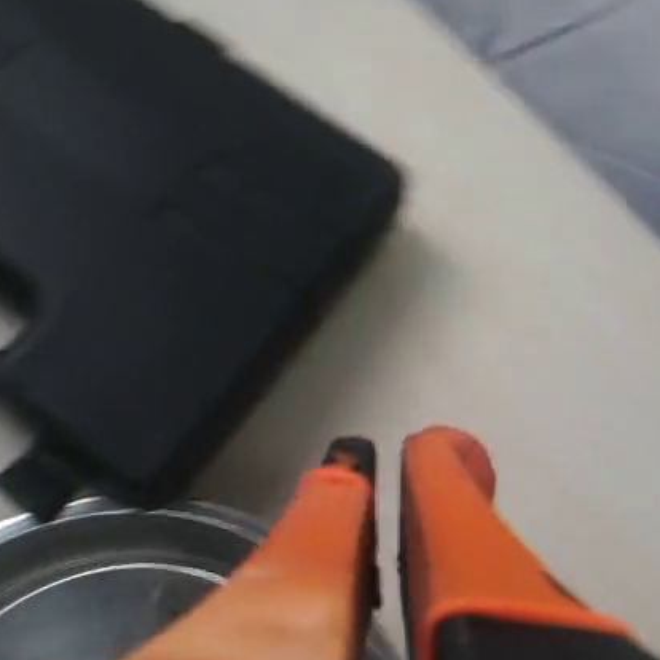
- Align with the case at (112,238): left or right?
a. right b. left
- b
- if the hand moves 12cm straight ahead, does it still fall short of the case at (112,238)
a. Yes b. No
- a
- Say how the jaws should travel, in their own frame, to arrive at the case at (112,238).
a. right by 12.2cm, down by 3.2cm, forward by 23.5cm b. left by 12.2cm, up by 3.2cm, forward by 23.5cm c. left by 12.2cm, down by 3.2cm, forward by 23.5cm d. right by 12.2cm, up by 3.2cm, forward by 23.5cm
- c
